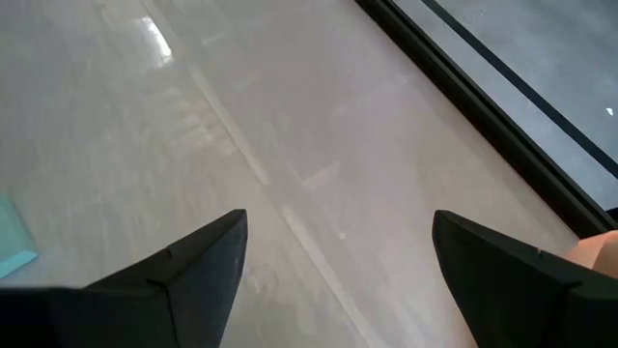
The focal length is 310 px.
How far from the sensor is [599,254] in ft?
0.658

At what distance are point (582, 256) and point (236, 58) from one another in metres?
0.329

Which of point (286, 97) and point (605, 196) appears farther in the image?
point (605, 196)

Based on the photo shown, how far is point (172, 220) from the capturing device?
24.3 cm

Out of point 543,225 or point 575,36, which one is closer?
point 543,225

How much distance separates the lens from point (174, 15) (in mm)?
333

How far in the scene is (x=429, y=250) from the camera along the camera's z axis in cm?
25.7

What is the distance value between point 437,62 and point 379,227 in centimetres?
19.3

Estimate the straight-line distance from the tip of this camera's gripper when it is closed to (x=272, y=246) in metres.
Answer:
0.146

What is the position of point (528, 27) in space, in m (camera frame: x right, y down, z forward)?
(1.220, -0.804, 1.714)

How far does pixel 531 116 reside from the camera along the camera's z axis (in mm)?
1439

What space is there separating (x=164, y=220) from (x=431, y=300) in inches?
8.49

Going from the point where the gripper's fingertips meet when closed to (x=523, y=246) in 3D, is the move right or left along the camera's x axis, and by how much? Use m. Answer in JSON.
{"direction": "right", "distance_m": 0.043}

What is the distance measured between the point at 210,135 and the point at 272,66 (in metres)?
0.100

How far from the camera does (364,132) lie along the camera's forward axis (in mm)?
299

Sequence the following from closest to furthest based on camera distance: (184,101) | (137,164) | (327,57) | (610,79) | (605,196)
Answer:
(137,164)
(184,101)
(327,57)
(605,196)
(610,79)

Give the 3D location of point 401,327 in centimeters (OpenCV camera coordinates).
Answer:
(6.9, 11.4, 23.0)

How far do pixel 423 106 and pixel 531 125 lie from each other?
4.683 feet

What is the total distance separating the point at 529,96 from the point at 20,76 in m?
1.794

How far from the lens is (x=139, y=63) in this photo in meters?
0.303

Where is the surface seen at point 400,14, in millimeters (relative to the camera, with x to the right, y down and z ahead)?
(106, -182, 359)

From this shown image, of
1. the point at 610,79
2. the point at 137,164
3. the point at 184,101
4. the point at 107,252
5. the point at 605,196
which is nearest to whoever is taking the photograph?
the point at 107,252

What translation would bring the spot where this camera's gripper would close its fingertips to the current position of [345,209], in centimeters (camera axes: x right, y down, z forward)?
(2.0, 1.2, 15.5)

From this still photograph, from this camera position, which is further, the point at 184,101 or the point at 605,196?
the point at 605,196

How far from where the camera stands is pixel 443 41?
1600 mm

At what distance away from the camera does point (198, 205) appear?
251 millimetres

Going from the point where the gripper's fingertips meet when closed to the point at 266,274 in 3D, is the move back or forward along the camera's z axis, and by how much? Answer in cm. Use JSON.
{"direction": "forward", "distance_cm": 12.6}
